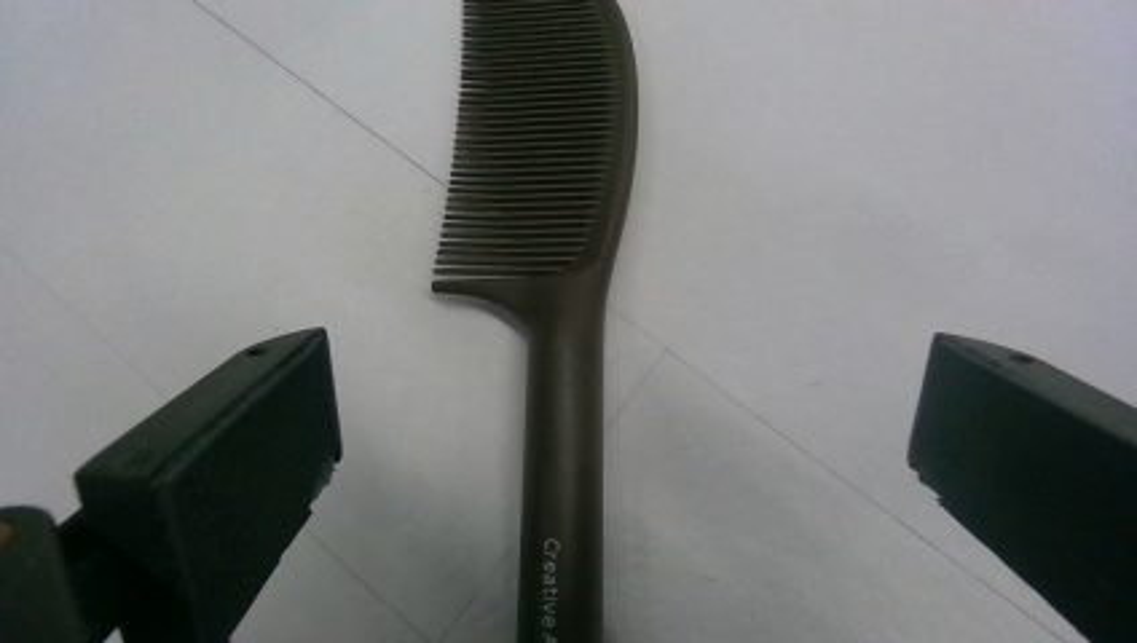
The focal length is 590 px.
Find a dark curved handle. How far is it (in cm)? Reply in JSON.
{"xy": [561, 505], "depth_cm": 13.3}
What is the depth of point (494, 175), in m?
0.16
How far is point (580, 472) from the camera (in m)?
0.14
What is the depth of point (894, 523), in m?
0.14
